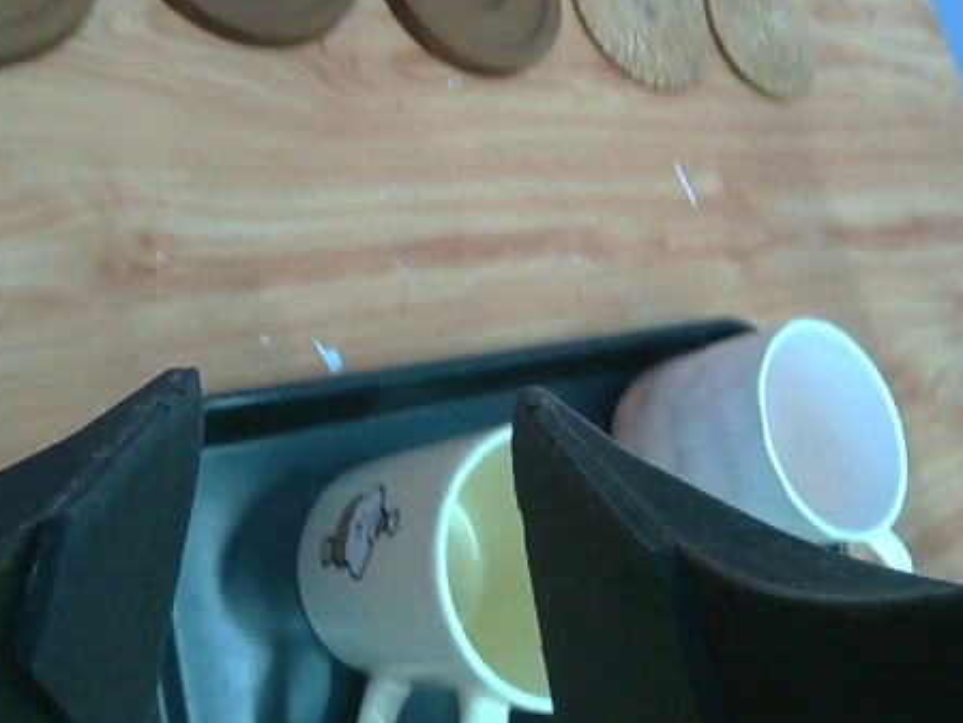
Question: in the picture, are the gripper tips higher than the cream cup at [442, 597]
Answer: yes

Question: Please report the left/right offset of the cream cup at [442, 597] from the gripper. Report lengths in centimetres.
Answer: 2.3 cm right

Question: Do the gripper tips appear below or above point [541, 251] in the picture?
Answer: below

